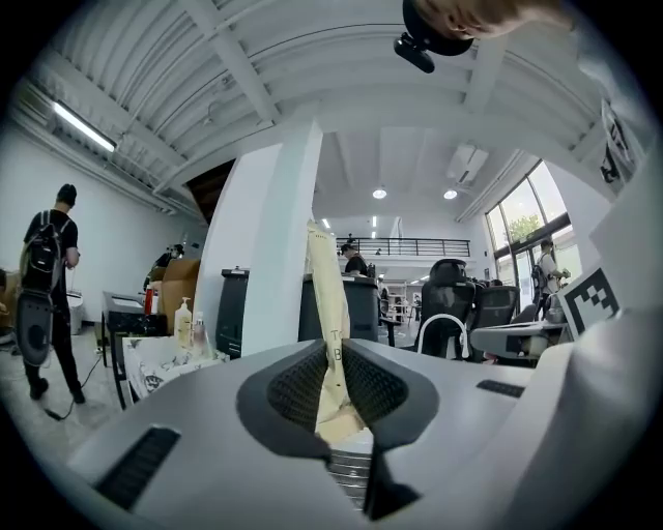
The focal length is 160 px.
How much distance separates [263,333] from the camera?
66.6cm

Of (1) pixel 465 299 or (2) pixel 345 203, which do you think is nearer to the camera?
(1) pixel 465 299

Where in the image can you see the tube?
[326,312]

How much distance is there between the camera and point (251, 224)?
1505 mm

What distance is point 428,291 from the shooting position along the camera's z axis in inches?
34.01

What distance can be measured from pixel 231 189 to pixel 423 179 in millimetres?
6399

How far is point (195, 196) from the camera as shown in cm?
203.0

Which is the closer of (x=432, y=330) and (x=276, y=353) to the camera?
(x=276, y=353)

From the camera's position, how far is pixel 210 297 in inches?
45.33

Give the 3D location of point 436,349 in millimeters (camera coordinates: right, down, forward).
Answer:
(692, 578, 866)

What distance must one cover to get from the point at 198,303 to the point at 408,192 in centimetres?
737.8

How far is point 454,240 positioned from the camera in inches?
226.58

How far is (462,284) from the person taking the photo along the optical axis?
841mm

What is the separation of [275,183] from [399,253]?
636.2cm

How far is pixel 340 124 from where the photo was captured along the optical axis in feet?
3.666

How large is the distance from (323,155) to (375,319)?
5970 mm

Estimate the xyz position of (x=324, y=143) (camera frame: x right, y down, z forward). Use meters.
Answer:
(-0.316, -4.131, 4.554)

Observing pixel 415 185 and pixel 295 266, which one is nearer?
pixel 295 266
